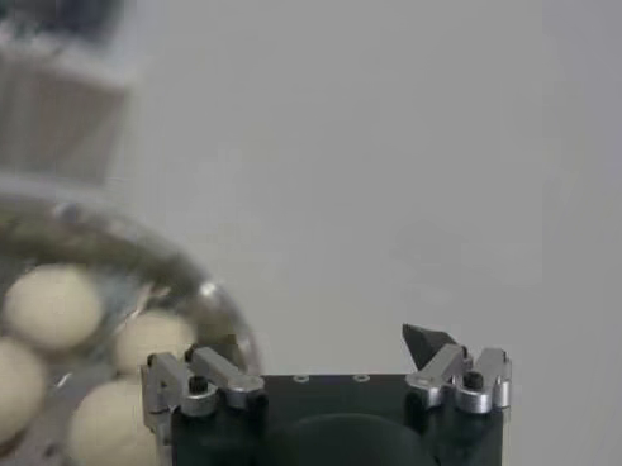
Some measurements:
The steamer near (217, 310) sits 390 millimetres from the camera.
Measured from the camera, the point at (426, 95) sits behind the point at (603, 46) by 97 millimetres.
The camera is separated from the point at (425, 296) by 469 millimetres.
Along the camera's viewing axis, the point at (313, 161) is 577 millimetres out.
The point at (110, 257) sits 421 millimetres from the camera.
Between the point at (281, 53) and the point at (582, 96), the greater distance from the camera belongs to the point at (281, 53).
